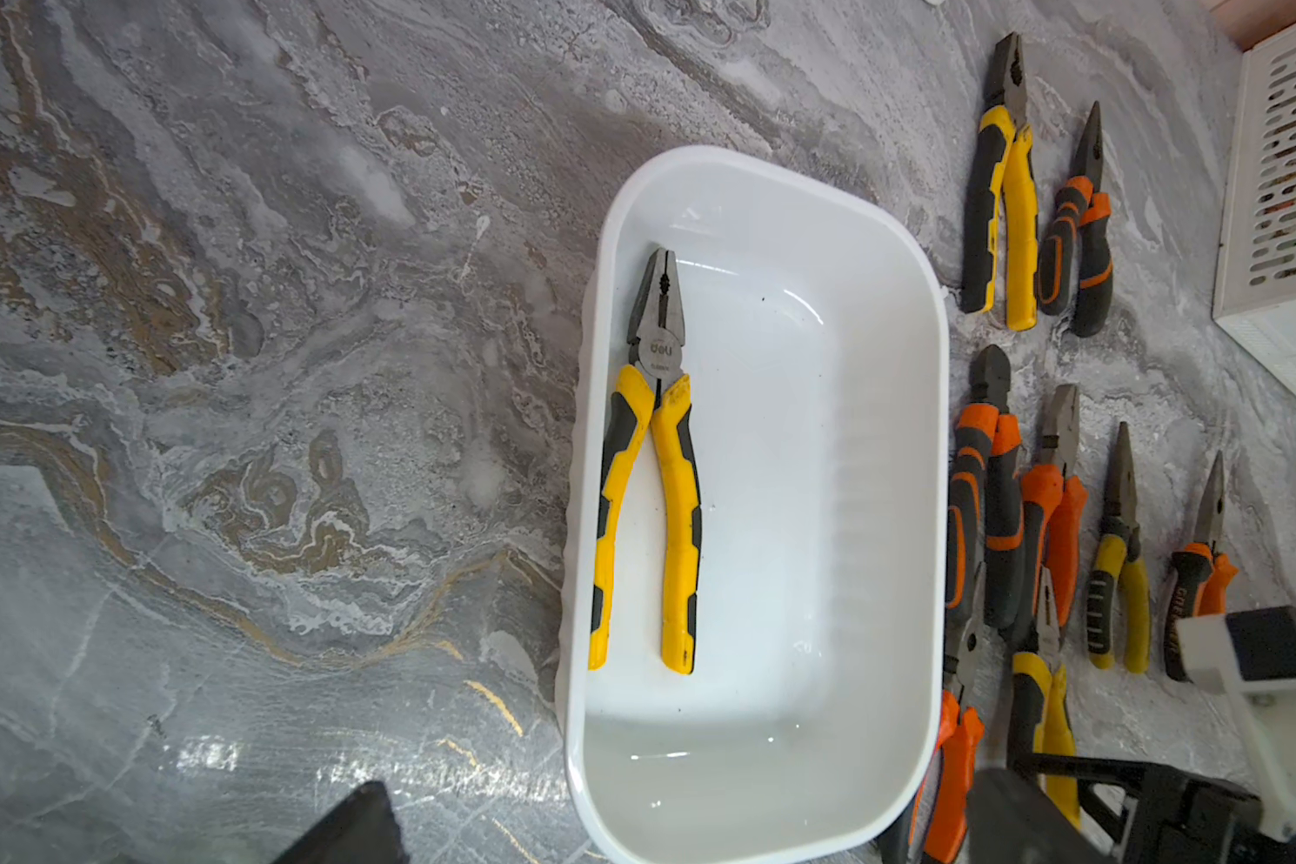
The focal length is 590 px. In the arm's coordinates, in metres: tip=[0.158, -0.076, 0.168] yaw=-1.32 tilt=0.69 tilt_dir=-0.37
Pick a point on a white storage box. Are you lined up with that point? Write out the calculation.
White storage box: pixel (740, 766)
Going straight down, the gripper lands at: (514, 625)
Offset right in the picture ≈ 0.096 m
Offset up in the picture ≈ -0.063 m
Picture right, in the arm's axes = (cos(yaw), sin(yaw)) = (cos(-1.32), sin(-1.32)) = (0.248, -0.969)
Picture up, in the arm's axes = (-sin(yaw), cos(yaw)) = (0.969, 0.248)
Move = offset right * picture right + offset up * picture up = 0.096 * (0.248, -0.969) + (-0.063) * (0.969, 0.248) = (-0.037, -0.109) m
Goal = tip + move = (0.158, -0.076) + (-0.037, -0.109) = (0.121, -0.185) m
Length of the move = sqrt((-0.037)^2 + (-0.109)^2) = 0.115 m
Lined up (within 0.02 m)? 0.115 >= 0.02, so no
